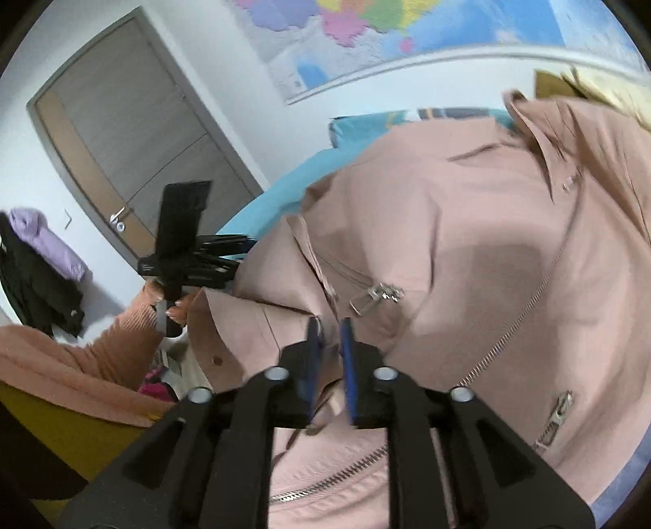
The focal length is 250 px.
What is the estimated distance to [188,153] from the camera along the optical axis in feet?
4.03

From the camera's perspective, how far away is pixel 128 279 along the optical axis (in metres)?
1.35

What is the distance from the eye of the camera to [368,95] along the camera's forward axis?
0.47 metres

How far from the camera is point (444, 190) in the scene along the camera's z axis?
8.82 inches

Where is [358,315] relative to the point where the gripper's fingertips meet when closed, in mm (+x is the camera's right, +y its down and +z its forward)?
(27, 2, 80)

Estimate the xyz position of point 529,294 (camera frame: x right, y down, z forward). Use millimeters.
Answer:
(149, 18, 138)

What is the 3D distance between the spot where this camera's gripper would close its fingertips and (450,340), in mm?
88

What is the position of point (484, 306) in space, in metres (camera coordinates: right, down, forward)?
(0.115, 0.027, 0.154)

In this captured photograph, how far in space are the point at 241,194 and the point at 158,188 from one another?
539 mm

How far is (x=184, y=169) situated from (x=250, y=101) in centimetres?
64.7

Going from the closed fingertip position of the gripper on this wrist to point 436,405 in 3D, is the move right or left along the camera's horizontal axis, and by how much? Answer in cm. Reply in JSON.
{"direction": "right", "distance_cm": 3.7}

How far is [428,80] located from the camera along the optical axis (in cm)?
33.1

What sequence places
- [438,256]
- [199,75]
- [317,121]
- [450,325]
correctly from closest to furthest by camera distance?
[450,325] → [438,256] → [317,121] → [199,75]

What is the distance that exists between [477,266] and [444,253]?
0.03 m

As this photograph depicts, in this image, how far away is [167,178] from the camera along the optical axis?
1229mm

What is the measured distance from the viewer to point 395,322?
0.20 m

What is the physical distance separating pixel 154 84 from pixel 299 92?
110.4 centimetres

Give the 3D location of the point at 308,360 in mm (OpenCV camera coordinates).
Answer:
(-7, 35, 92)

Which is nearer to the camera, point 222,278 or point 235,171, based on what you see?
point 222,278

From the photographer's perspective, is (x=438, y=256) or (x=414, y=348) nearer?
(x=414, y=348)

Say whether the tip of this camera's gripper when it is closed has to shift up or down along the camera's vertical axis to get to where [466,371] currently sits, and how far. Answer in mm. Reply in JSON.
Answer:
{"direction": "down", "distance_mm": 28}

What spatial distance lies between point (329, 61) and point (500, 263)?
0.58 metres

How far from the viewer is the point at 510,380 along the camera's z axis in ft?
0.37

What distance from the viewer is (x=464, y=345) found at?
0.14 metres

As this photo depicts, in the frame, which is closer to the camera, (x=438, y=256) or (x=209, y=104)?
(x=438, y=256)

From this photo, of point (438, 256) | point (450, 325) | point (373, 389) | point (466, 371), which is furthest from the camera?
point (438, 256)

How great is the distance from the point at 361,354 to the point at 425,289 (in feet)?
0.41
